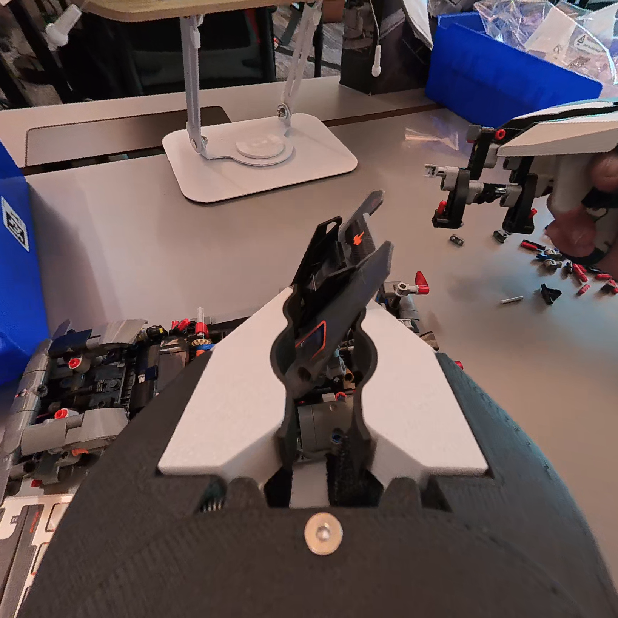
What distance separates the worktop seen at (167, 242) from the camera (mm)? 317 millimetres
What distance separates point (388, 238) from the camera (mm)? 332 millimetres
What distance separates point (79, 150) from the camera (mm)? 409 millimetres
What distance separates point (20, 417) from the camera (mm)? 174 millimetres
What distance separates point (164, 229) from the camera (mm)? 328 millimetres
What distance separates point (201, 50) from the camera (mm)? 1055 millimetres
